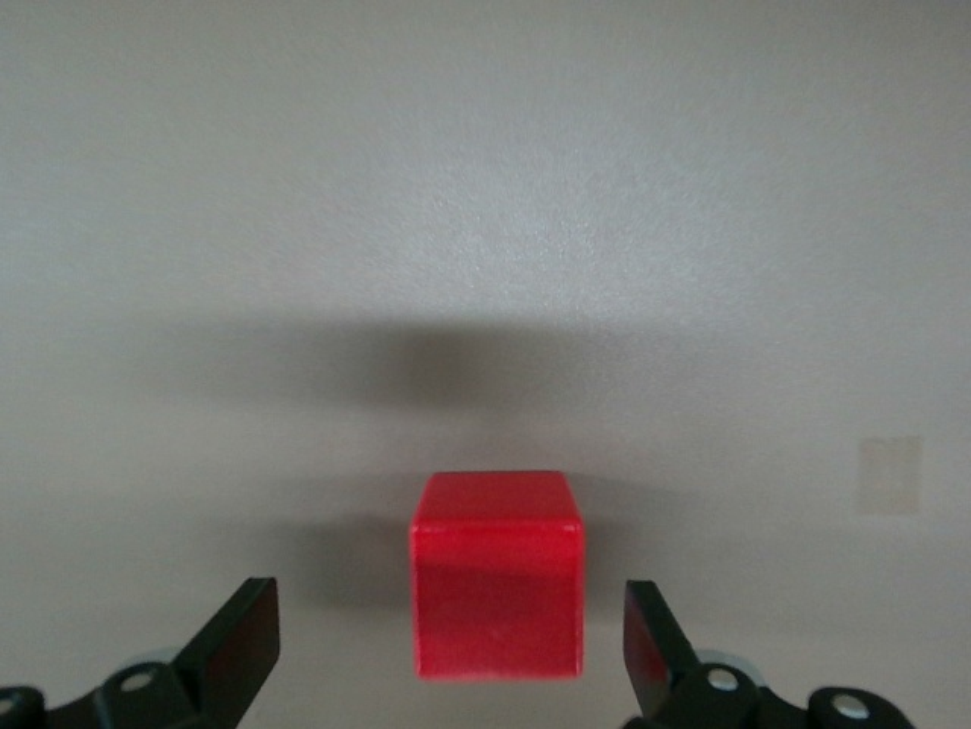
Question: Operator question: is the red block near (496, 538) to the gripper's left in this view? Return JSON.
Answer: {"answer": false}

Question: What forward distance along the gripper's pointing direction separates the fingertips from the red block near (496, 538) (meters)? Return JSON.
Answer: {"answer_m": 0.012}

